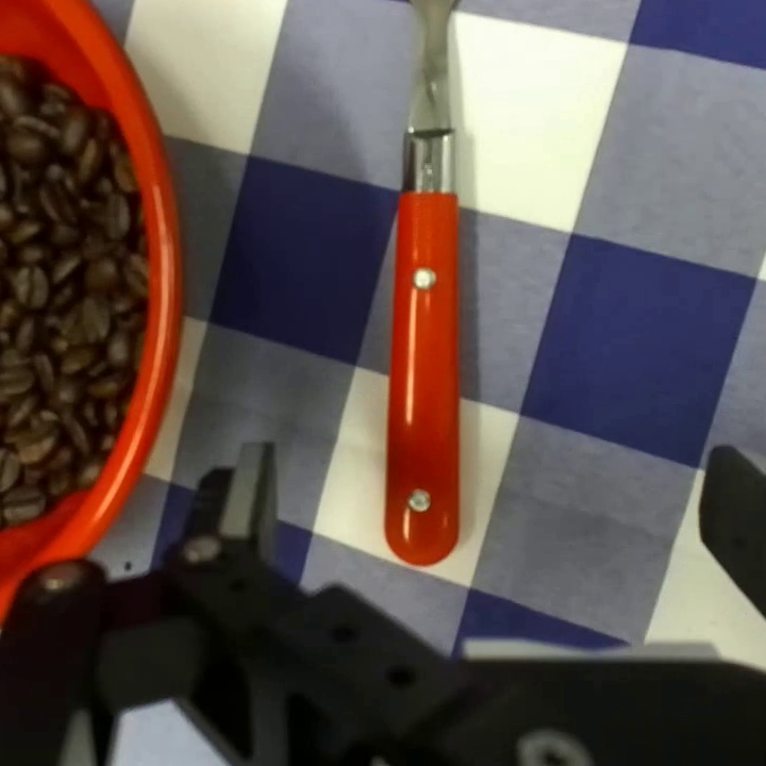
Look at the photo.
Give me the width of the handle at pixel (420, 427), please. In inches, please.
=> 0.6 inches
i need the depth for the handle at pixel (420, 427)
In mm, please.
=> 176 millimeters
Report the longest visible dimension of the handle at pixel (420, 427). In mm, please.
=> 84 millimeters
